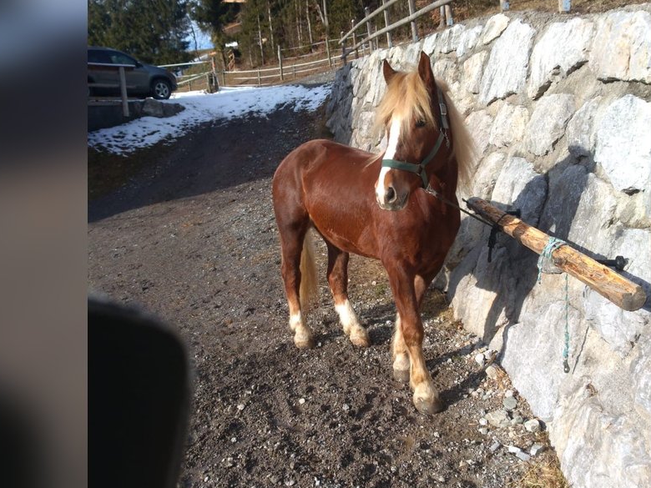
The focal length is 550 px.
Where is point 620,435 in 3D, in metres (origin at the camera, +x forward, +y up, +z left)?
(2.01, -0.73, -1.12)

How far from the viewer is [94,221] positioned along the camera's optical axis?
8796mm

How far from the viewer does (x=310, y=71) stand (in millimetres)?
20772

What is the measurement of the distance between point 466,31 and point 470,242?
108 inches

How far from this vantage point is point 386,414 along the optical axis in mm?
3140

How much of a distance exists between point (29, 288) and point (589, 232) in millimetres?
2741

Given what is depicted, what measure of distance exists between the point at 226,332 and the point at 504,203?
7.63ft

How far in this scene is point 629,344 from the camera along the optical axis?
2.18 metres

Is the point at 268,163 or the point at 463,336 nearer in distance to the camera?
the point at 463,336

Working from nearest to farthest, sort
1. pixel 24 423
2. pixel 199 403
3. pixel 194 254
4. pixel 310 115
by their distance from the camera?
1. pixel 24 423
2. pixel 199 403
3. pixel 194 254
4. pixel 310 115

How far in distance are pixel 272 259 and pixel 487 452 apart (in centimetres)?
358

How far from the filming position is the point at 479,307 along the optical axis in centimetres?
372

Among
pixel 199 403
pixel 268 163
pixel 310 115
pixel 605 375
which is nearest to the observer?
pixel 605 375

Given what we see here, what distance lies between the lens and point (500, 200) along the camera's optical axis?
3.87 meters

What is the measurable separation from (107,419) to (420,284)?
9.19 feet

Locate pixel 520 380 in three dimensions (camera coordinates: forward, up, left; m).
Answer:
(3.04, -0.77, -1.10)

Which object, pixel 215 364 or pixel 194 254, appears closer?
pixel 215 364

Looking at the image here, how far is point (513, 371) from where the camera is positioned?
3.14 metres

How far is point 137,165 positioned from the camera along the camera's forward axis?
11.2m

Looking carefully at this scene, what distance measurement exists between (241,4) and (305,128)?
18083 millimetres

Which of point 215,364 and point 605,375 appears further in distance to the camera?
point 215,364

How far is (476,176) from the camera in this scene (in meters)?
4.43

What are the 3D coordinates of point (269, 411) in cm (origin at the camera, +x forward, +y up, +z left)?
(326, -98, 32)
